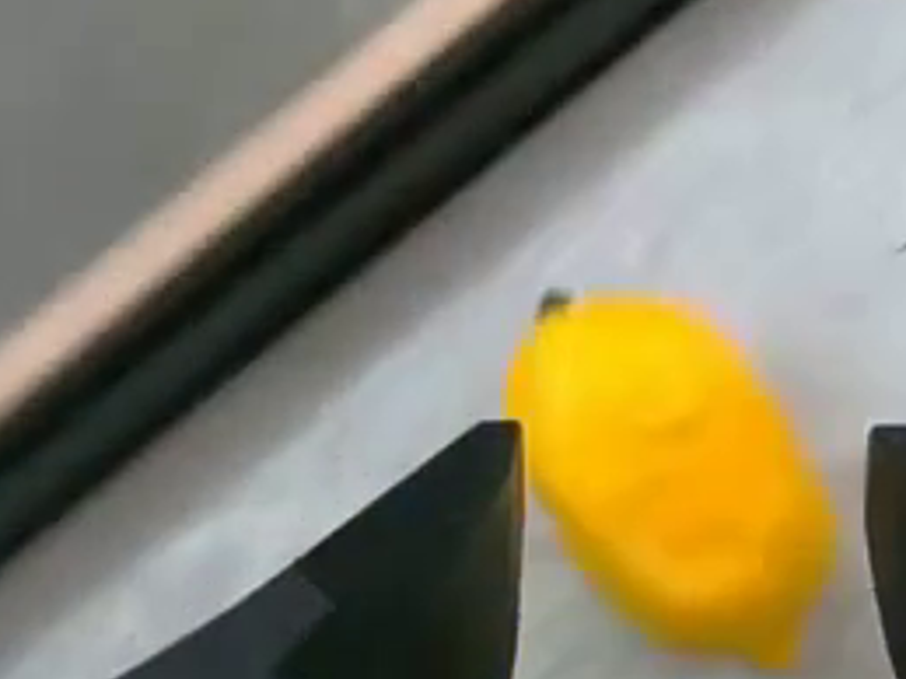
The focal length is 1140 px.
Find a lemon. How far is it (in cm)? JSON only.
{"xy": [666, 460], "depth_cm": 19.1}
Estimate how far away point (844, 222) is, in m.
0.231
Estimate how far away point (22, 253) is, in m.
1.191
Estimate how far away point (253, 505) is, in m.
0.240
